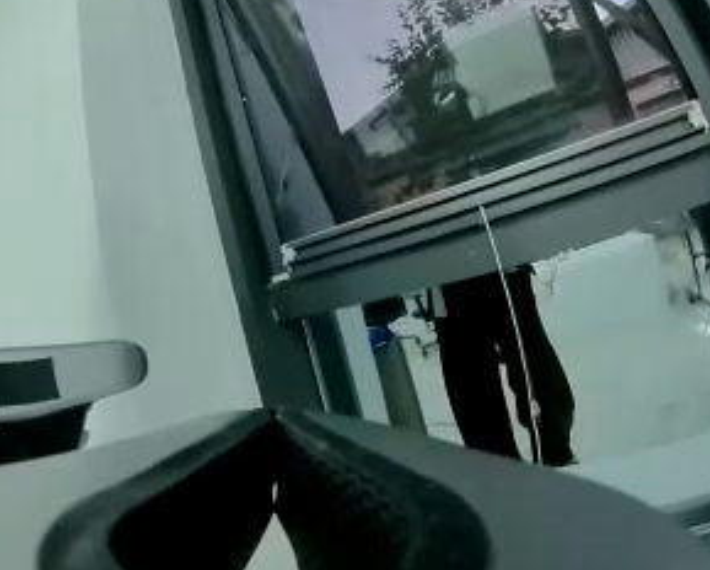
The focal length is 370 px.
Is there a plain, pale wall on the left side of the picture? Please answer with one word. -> Yes
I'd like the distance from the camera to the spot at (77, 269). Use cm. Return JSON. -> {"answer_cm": 42}
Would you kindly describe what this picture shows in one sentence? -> The picture shows a tilted view past dark gripper fingers toward a dark-framed window beside a pale wall, with a tree visible in the upper pane and a person's dark-clothed legs visible in the lower glass.
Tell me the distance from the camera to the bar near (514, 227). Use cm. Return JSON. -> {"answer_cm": 49}
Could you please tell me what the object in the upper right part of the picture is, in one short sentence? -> It is a window with a dark frame.
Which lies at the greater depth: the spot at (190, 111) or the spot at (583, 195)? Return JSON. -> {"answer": "spot at (190, 111)"}
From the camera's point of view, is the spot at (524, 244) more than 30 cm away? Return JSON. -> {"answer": true}
